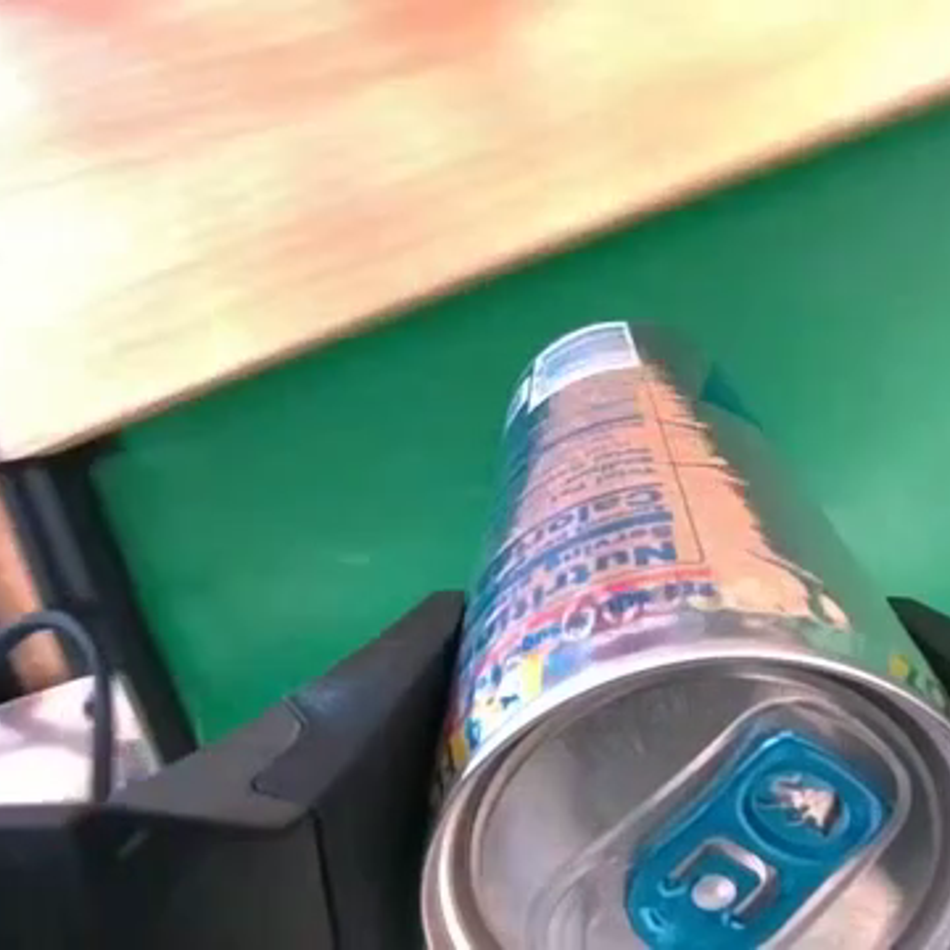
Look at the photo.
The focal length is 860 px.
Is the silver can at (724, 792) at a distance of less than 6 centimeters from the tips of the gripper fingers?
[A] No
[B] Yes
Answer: [B] Yes
